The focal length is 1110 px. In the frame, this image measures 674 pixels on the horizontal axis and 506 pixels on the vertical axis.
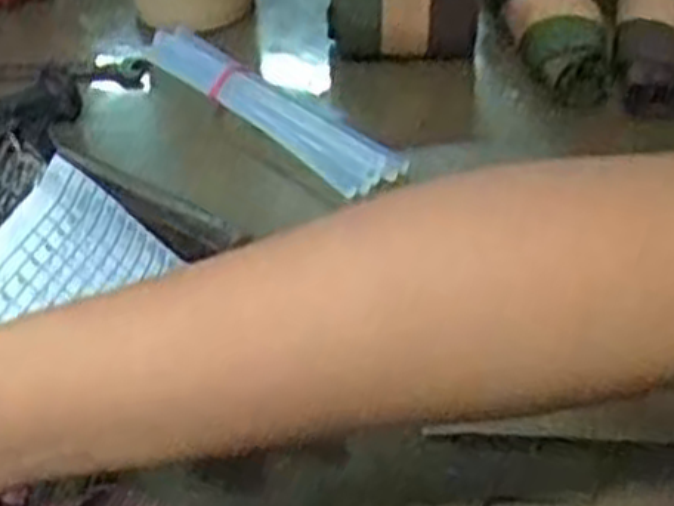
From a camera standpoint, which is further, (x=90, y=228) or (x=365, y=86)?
(x=365, y=86)

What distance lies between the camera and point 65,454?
29.4 centimetres

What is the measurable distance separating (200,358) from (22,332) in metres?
0.048

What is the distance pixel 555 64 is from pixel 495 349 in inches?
12.91

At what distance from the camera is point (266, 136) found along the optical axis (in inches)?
23.12

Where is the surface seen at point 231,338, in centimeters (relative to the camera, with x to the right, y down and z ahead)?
(-2.8, 2.3, 29.3)

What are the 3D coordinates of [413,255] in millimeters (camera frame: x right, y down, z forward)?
(20, 1, 296)

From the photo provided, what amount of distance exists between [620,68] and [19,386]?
0.446m

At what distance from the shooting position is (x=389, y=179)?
0.552m

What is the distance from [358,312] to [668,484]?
17.0 centimetres

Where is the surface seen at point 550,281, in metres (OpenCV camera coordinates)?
(0.056, 0.008, 0.296)

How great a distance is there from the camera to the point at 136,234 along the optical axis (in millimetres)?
398

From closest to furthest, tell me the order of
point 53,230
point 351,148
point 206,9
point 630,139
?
1. point 53,230
2. point 351,148
3. point 630,139
4. point 206,9

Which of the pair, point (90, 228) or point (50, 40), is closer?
point (90, 228)

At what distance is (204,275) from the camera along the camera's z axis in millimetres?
301

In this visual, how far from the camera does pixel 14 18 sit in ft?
2.315

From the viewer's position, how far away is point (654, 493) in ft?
1.326

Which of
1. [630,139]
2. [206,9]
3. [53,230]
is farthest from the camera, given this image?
[206,9]

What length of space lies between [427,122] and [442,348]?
1.205ft

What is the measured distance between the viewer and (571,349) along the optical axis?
296 mm

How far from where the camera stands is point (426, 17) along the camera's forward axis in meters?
0.628

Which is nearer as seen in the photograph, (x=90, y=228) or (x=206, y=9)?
(x=90, y=228)

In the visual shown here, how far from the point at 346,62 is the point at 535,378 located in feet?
1.227
